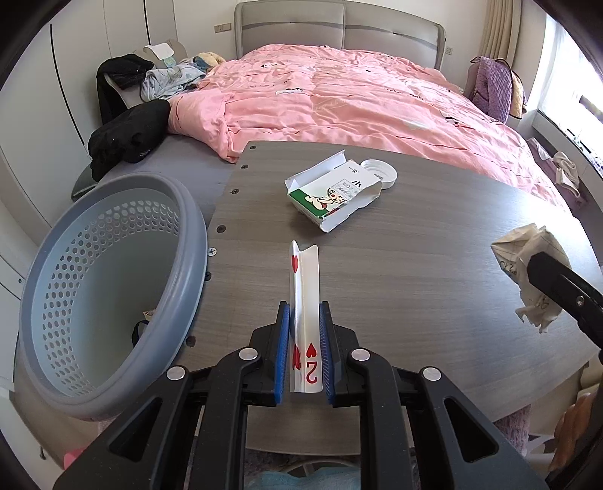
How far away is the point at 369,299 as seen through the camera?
158mm

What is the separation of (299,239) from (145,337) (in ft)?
0.442

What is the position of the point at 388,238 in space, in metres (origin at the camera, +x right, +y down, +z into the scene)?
(0.073, -0.016, 0.188)

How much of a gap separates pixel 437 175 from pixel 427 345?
0.212 metres

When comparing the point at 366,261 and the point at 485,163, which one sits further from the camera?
the point at 485,163

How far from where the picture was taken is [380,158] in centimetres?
25.6

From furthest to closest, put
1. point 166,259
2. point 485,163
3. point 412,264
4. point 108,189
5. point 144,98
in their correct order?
point 144,98 > point 485,163 > point 166,259 > point 108,189 > point 412,264

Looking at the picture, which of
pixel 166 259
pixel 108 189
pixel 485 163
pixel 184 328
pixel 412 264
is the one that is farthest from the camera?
pixel 485 163

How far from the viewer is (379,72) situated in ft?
3.272

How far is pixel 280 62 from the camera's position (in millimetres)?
1030

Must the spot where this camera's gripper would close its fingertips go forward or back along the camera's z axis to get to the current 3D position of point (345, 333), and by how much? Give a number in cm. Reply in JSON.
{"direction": "back", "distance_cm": 3.8}

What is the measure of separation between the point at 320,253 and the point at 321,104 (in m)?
0.582

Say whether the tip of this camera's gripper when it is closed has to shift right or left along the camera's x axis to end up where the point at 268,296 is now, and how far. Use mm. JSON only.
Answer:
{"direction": "left", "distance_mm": 24}

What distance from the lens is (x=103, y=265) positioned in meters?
0.252

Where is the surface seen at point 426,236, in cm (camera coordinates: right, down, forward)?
(11.3, -1.9, 19.1)

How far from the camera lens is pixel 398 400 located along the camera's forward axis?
54mm

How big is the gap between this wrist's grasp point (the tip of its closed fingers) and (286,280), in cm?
4.1

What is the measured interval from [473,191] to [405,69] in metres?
1.681

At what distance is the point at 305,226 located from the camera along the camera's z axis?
193 mm

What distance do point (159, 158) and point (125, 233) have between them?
0.365m

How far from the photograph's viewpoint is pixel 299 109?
547mm

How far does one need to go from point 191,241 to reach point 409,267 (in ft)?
0.553

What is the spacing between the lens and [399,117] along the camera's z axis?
0.504 metres

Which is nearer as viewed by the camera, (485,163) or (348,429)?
(348,429)

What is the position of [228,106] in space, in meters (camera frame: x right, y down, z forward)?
(-0.224, -0.457, 0.571)

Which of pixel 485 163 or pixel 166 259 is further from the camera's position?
pixel 485 163

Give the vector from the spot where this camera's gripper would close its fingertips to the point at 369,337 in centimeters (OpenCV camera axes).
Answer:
(4.4, 1.8, 1.3)
